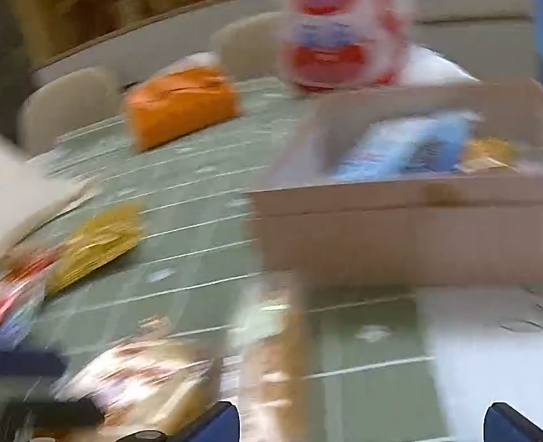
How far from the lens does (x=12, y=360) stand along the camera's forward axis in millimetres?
196

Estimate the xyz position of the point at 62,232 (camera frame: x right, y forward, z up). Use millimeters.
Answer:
(-229, 493, -5)

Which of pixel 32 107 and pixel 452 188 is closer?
pixel 452 188

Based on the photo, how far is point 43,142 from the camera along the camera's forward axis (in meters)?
1.443

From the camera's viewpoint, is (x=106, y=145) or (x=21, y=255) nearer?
(x=21, y=255)

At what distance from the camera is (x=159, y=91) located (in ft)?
2.154

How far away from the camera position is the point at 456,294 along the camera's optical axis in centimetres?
25.0

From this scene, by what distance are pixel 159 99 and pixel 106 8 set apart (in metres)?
1.275

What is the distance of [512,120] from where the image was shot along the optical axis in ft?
1.228

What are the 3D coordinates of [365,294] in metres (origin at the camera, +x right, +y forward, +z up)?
(0.053, 0.269, -0.041)

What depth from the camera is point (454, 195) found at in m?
0.231

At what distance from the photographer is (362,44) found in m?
0.601

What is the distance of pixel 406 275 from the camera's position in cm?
26.0

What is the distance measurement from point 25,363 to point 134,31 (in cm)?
148.7

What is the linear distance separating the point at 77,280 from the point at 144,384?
0.230 m

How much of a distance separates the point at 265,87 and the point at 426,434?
685mm

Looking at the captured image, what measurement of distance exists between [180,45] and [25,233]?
3.681ft

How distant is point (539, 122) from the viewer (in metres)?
0.362

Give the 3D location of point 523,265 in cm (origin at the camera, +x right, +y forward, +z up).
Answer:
(13.5, 23.6, -2.1)

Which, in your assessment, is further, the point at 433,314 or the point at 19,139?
the point at 19,139

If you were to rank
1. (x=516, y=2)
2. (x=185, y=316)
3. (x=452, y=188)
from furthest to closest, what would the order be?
(x=516, y=2) > (x=185, y=316) > (x=452, y=188)

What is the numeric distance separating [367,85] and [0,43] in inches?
65.11

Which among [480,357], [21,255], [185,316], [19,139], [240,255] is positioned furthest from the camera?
[19,139]
